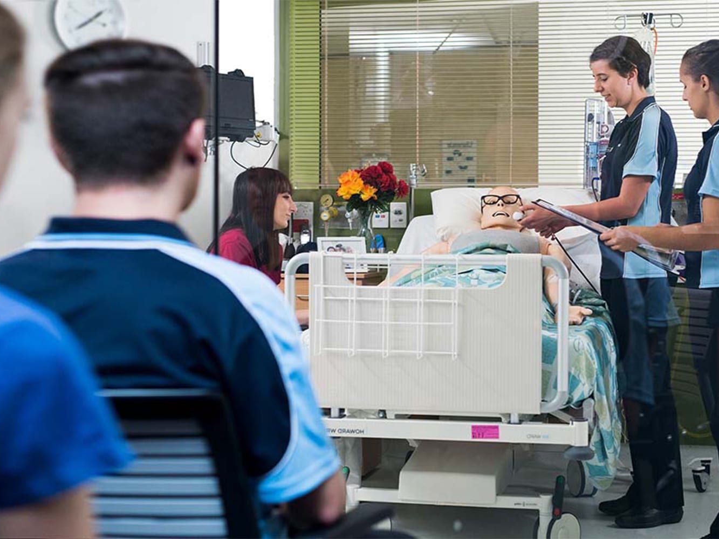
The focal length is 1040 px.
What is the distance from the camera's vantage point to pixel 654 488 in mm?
2987

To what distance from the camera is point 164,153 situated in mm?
1245

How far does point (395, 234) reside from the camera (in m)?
2.98

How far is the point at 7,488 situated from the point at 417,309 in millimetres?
2214

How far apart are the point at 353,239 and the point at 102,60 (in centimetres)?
178

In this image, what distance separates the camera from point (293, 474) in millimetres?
1219

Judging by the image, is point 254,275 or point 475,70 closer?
point 254,275

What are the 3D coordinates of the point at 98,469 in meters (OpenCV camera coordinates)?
(-0.18, 0.14, 0.70)

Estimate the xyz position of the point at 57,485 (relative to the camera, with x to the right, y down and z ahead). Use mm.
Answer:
(-200, 143, 677)

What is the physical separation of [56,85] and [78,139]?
3.1 inches

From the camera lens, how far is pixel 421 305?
112 inches

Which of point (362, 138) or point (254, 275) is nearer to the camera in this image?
point (254, 275)

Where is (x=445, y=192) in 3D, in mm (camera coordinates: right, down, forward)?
(242, -216, 2943)

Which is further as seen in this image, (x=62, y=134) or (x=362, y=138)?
(x=362, y=138)

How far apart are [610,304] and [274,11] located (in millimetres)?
1248

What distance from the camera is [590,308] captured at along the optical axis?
291 centimetres

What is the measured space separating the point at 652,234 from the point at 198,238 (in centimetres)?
122

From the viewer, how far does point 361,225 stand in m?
2.99

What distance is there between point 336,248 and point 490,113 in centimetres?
57

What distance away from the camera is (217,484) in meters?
1.00

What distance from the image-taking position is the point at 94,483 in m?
0.97
